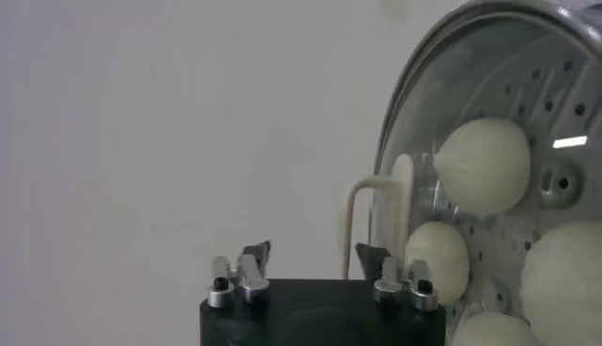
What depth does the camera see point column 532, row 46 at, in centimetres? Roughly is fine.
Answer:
21 cm
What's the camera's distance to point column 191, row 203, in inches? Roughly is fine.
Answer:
20 in
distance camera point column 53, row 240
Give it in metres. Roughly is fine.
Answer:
0.50 m
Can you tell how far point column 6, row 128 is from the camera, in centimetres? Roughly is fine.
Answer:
50 cm
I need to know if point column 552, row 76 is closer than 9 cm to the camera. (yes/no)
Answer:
no
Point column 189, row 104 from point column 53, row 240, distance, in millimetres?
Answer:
314 mm
